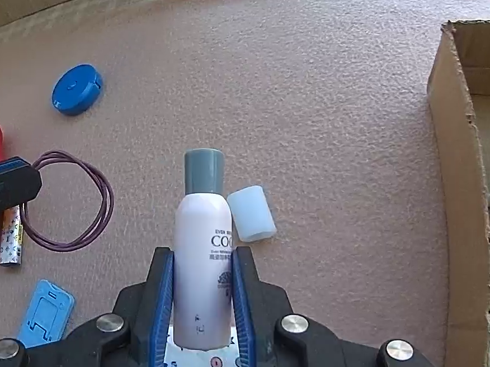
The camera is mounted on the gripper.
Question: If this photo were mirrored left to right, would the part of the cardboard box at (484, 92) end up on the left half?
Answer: Yes

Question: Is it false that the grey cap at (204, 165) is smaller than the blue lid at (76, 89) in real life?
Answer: No

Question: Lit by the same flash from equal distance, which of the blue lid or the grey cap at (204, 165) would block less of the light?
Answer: The grey cap

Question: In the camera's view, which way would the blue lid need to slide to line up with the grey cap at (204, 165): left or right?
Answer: Right

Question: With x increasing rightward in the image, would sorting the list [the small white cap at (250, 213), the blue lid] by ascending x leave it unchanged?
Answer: No

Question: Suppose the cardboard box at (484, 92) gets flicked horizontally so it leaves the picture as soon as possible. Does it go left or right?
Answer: Right

